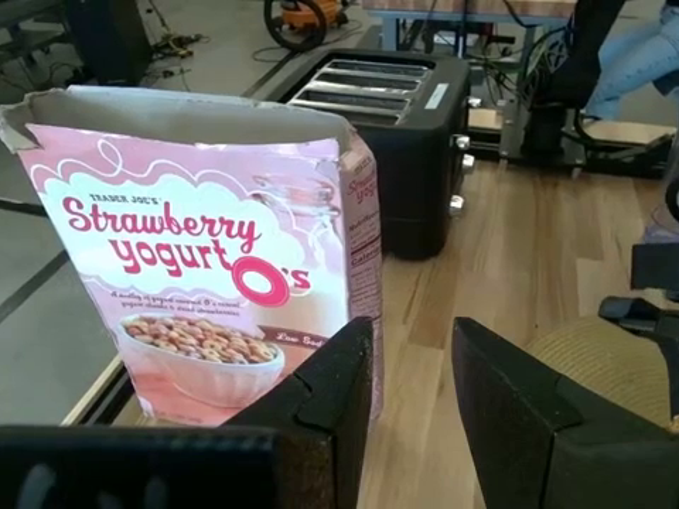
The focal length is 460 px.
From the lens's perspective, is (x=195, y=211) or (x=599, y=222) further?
(x=599, y=222)

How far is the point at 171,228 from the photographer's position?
0.272m

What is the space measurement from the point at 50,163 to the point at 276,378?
7.99 inches

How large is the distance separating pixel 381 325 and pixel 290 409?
0.250 meters

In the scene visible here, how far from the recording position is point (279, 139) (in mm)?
238

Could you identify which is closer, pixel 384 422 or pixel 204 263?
pixel 204 263

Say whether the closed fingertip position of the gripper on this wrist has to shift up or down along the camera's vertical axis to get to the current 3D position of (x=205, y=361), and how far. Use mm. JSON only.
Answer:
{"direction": "down", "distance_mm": 62}

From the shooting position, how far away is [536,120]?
26.09 inches

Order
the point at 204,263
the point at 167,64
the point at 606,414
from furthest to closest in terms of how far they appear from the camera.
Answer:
1. the point at 167,64
2. the point at 204,263
3. the point at 606,414

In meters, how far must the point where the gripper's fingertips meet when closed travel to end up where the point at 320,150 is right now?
0.122

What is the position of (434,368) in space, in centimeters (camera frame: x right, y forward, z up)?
(9.4, 44.0, -11.1)

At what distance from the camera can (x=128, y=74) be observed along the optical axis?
3457 millimetres

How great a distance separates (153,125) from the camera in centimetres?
25.8

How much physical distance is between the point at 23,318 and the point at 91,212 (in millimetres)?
1791

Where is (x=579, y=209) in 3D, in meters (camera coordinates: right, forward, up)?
(0.331, 0.607, 0.062)

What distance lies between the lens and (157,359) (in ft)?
1.225

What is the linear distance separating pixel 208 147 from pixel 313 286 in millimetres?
97

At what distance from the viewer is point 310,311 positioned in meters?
0.289

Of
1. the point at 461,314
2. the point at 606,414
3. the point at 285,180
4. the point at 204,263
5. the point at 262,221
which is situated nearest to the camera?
the point at 606,414

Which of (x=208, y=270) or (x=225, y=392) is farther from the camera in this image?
(x=225, y=392)

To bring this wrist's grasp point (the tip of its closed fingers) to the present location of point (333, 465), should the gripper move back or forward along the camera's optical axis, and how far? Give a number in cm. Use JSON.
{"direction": "back", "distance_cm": 5.0}

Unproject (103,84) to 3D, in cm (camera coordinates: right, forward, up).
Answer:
(-173.2, 351.6, 125.9)

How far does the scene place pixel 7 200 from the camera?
7.782 ft

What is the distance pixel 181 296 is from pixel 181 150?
0.392 feet

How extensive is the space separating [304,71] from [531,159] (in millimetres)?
354

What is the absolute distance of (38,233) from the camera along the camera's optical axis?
7.029ft

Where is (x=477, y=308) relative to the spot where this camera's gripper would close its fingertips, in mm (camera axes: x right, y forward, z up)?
(132, 383, -40)
